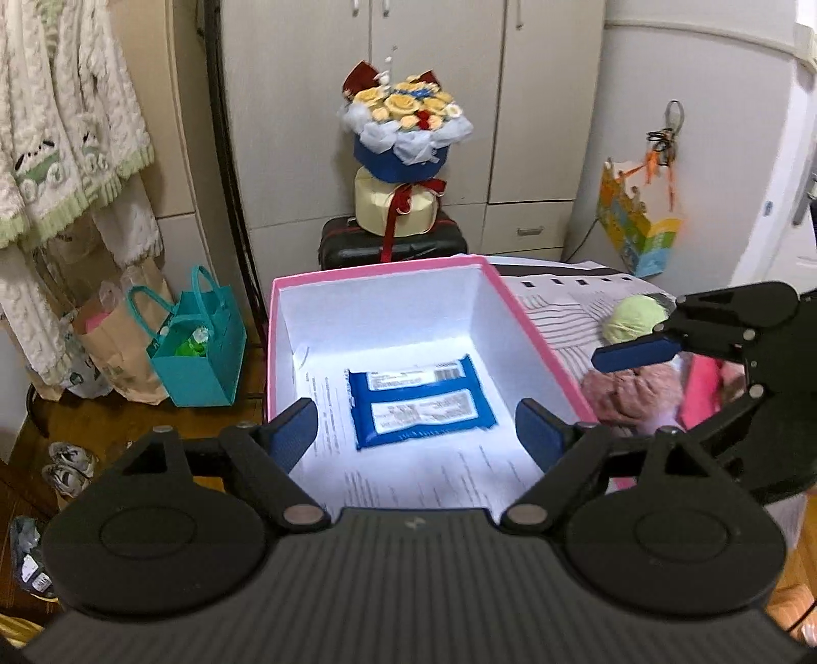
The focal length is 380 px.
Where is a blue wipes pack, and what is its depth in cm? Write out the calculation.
Pixel: (422, 404)
Endpoints: (351, 411), (482, 392)
Size in the image = √((482 - 351)² + (411 - 392)²) = 132 px
Actual size ≈ 12.3 cm
Distance = focal length × actual size / size in the image = 380 × 12.3 / 132 = 35.4 cm
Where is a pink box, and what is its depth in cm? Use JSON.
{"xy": [378, 267], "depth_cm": 35.1}
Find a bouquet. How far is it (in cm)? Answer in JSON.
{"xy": [406, 123], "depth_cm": 65.1}
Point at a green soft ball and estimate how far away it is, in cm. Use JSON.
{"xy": [636, 319], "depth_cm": 38.6}
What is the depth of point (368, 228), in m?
0.878
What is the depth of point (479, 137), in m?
0.973
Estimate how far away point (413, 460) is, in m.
0.316
